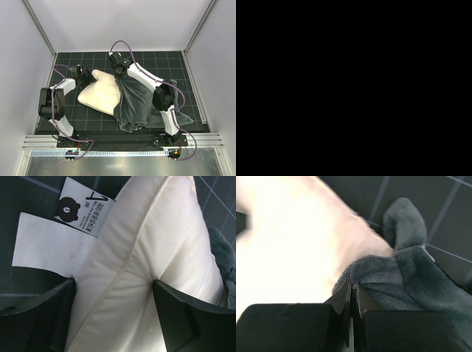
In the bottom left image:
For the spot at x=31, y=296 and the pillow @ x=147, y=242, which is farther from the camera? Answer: the spot at x=31, y=296
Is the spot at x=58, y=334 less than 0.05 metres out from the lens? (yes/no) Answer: no
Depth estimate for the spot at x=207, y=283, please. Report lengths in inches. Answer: approximately 7.4 inches
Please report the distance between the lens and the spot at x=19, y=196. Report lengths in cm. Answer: approximately 12.0 centimetres
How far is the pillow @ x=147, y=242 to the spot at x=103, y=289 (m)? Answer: approximately 0.057 metres
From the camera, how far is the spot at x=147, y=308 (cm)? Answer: approximately 14.4 centimetres
